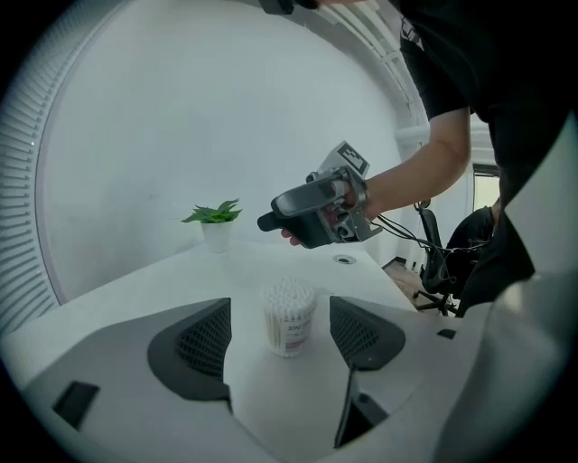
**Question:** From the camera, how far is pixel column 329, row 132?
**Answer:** ~78.0 centimetres.

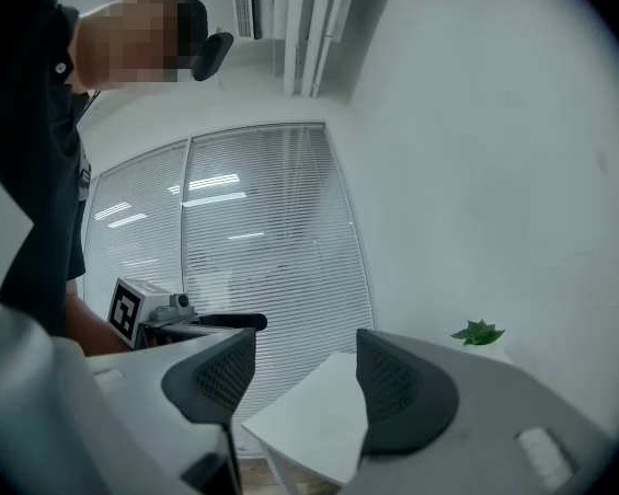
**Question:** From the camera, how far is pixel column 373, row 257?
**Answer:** ~98.3 centimetres.

